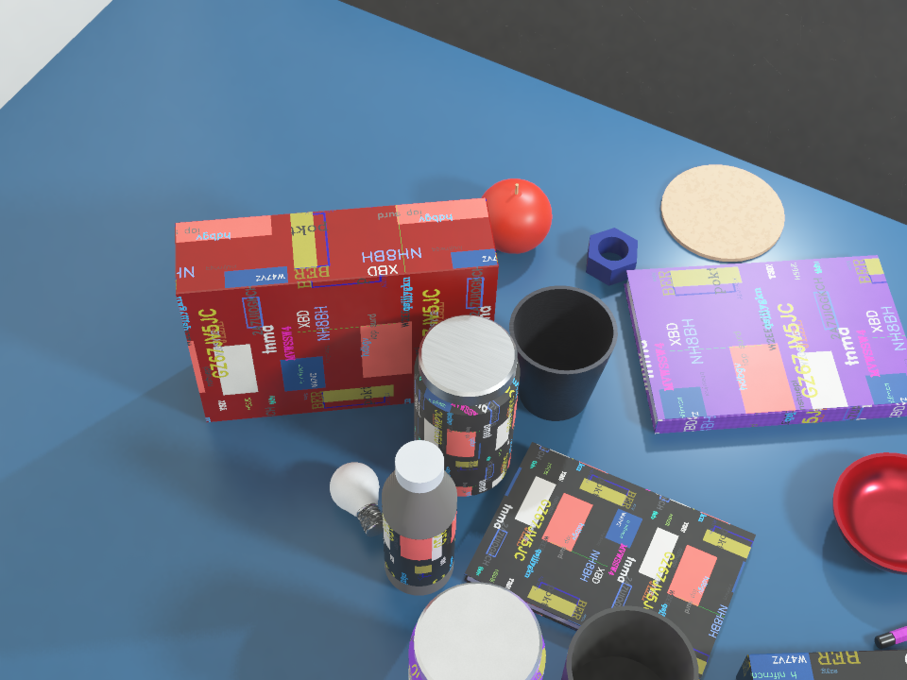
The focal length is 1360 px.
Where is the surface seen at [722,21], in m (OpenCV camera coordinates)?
(0.266, -0.315, 1.346)

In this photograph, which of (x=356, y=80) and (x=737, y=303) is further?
(x=356, y=80)

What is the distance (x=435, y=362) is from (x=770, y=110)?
2.191 feet

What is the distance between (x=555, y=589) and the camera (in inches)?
36.53

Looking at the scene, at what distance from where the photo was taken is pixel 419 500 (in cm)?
84.0

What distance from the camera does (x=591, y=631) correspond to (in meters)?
0.858

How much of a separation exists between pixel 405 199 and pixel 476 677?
1.581 feet

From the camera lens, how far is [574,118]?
3.927ft

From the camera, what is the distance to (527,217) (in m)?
1.067

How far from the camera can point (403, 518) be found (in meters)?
0.852

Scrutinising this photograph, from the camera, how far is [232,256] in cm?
89.7

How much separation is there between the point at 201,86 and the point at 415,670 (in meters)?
0.623

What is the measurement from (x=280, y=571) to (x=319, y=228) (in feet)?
0.786

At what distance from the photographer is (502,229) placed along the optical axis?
1.069 meters

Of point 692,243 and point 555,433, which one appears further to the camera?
point 692,243

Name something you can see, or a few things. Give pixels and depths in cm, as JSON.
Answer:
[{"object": "bulb", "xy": [358, 495], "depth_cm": 94.5}, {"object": "nut", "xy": [615, 246], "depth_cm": 110.3}]

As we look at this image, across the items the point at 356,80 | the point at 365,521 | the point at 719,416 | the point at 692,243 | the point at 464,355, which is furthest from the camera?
the point at 356,80

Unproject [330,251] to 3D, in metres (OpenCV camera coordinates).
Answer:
(-0.082, -0.058, 0.901)
